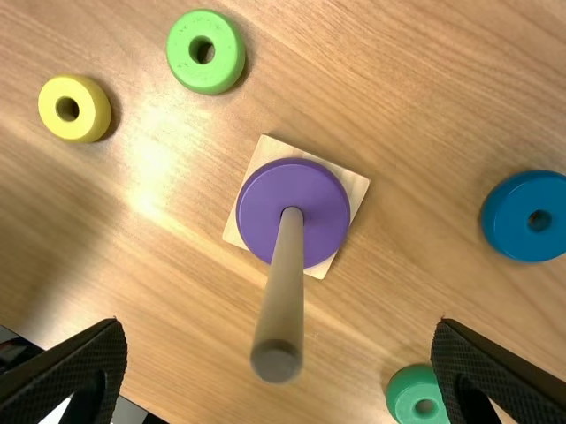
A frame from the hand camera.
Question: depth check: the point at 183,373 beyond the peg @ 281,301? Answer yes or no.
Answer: yes

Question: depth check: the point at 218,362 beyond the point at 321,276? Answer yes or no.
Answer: yes

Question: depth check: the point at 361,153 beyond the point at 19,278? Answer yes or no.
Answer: no

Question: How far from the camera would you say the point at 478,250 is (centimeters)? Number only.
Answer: 26.5

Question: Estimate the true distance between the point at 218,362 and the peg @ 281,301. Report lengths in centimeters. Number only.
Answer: 23.7

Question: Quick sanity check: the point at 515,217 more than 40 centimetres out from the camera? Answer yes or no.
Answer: no

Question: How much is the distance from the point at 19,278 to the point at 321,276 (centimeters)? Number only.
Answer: 26.7

